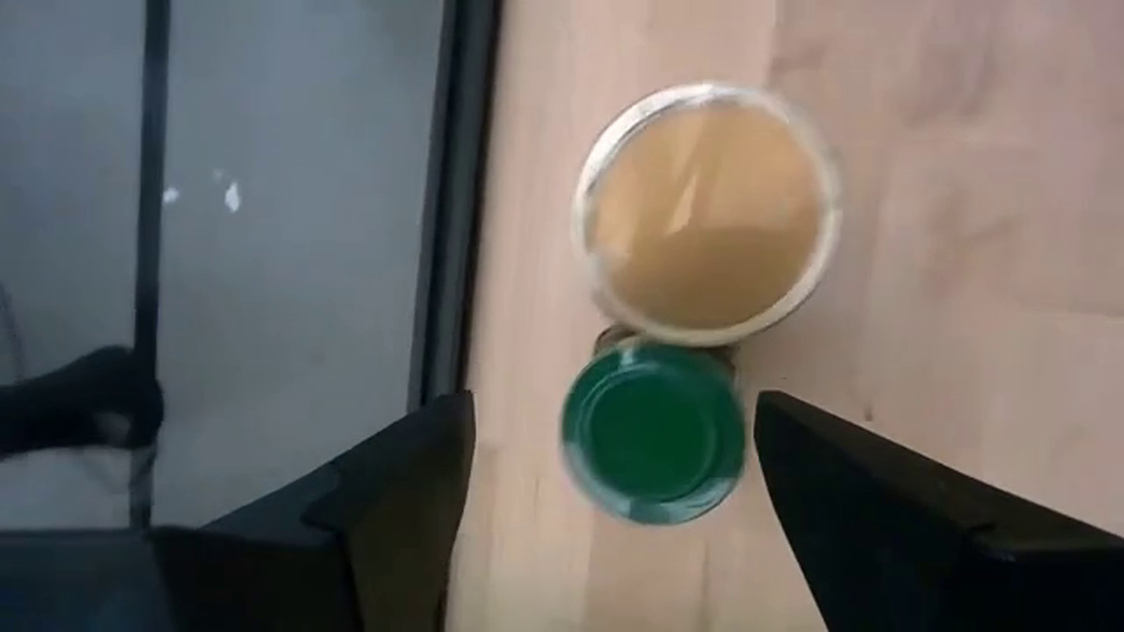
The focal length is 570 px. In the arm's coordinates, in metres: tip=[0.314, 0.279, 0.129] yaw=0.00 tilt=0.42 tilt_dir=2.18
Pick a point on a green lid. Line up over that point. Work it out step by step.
Green lid: at (654, 423)
Where the gripper would land: (634, 403)
Error right in the picture ≈ 0.005 m
Error up in the picture ≈ -0.005 m
Picture right, in the arm's axes = (cos(yaw), sin(yaw)) = (cos(0.00), sin(0.00)) = (1.000, 0.000)
Picture up, in the arm's axes = (-sin(yaw), cos(yaw)) = (0.000, 1.000)
Move = error right × picture right + error up × picture up = 0.005 × (1.000, 0.000) + (-0.005) × (0.000, 1.000) = (0.005, -0.005) m
Goal = tip + move = (0.314, 0.279) + (0.005, -0.005) = (0.319, 0.274) m
Length of the move = √(0.005² + (-0.005)²) = 0.007 m
Lined up to begin with (within 0.02 m)? 0.007 < 0.02, so yes
